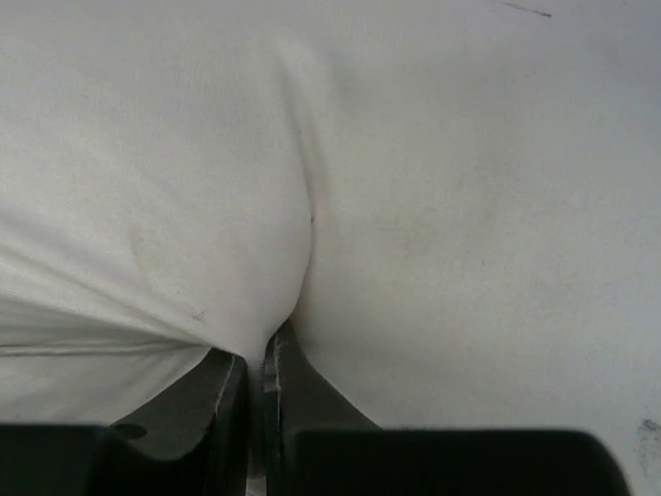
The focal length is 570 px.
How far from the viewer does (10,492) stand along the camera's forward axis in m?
0.03

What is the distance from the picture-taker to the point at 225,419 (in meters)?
0.08

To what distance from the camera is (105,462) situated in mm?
33

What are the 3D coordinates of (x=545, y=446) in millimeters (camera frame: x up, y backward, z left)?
(-13, -36, -14)

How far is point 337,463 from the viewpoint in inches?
1.34

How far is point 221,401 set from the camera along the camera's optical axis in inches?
3.43

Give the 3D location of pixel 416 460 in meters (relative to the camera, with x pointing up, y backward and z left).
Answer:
(-0.013, -0.035, -0.005)

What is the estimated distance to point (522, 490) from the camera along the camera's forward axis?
0.03 meters

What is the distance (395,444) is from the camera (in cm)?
3.5

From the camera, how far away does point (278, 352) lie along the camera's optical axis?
0.372 ft

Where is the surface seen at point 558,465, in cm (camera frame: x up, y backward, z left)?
(-1.3, -3.5, -1.4)

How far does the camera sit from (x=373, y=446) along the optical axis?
0.115ft
